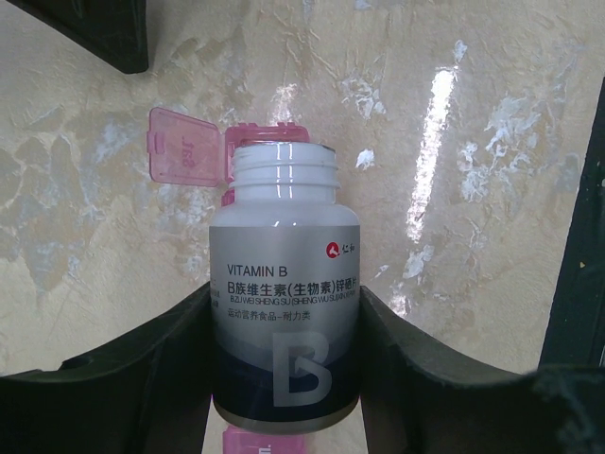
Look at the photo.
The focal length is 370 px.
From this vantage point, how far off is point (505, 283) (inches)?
7.4 in
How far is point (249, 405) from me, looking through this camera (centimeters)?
10.7 cm
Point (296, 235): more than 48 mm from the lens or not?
yes
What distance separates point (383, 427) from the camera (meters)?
0.088 m
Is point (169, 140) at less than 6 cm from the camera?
no
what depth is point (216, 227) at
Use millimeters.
115 mm
